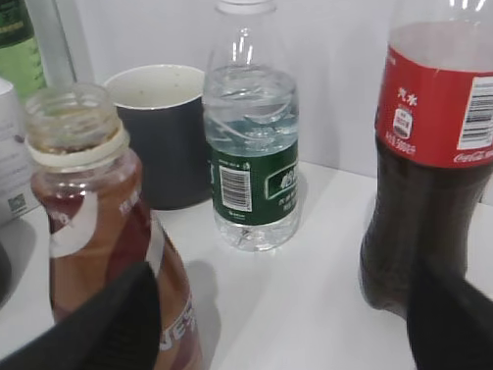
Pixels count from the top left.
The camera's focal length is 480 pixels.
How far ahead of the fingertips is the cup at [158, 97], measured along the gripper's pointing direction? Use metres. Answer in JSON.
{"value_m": 0.282}
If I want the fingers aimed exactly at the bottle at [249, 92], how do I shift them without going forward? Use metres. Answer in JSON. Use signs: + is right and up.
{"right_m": -0.018, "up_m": 0.015}
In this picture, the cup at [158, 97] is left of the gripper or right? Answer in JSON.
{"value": "left"}
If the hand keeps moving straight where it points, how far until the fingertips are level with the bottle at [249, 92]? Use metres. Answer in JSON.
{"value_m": 0.168}
